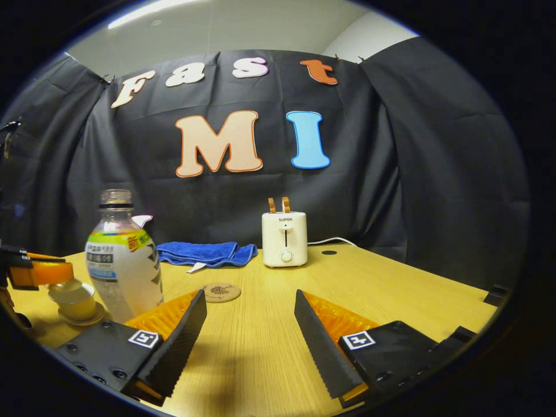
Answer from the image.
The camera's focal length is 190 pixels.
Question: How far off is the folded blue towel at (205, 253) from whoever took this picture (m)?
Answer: 0.565

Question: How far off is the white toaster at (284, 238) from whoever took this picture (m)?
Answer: 0.499

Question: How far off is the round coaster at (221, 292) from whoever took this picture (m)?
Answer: 0.335

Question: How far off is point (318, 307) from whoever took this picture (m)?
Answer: 0.117

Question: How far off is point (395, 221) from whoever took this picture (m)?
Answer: 0.780

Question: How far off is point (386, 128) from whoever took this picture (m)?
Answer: 0.760

